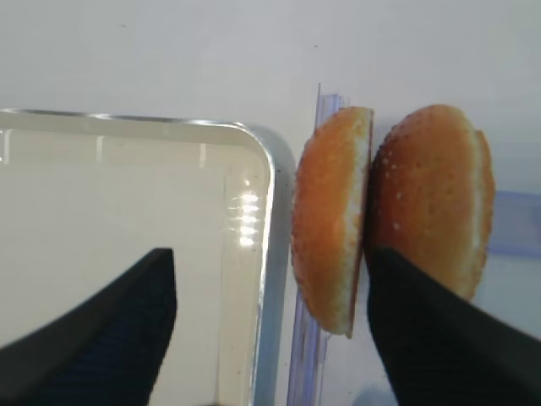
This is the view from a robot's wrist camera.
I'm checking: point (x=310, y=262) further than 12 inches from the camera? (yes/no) No
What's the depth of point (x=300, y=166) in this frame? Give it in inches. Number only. 6.2
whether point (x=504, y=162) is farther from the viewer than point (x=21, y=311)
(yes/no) No
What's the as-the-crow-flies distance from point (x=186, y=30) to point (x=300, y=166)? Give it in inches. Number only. 5.6
